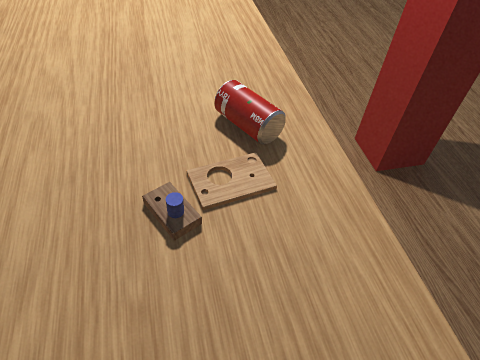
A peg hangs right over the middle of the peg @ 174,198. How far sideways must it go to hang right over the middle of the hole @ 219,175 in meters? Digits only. 0.101
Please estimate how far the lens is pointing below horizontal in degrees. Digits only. 48
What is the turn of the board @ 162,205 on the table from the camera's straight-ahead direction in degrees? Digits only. 43
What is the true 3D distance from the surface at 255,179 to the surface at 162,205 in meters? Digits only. 0.151
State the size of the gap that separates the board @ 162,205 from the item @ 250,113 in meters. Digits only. 0.164
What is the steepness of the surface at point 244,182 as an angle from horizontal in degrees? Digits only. 1
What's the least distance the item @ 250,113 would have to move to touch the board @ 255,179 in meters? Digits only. 0.019
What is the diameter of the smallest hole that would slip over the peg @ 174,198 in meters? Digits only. 0.024
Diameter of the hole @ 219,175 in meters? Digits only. 0.040
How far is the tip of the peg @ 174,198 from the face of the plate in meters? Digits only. 0.028
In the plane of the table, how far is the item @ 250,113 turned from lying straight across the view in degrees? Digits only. 48
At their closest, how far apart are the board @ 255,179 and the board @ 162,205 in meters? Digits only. 0.015
